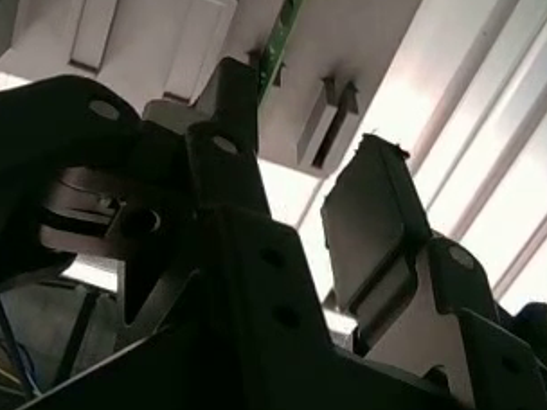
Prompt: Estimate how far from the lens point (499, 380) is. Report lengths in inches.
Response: Point (499, 380) has a depth from the camera of 3.7in.

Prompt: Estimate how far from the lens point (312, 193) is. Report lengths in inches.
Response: Point (312, 193) has a depth from the camera of 14.2in.

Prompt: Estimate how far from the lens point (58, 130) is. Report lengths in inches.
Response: Point (58, 130) has a depth from the camera of 4.0in.

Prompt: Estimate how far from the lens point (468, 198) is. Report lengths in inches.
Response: Point (468, 198) has a depth from the camera of 14.2in.

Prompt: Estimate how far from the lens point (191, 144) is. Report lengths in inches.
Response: Point (191, 144) has a depth from the camera of 4.6in.

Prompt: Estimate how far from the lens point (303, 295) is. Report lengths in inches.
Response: Point (303, 295) has a depth from the camera of 3.5in.

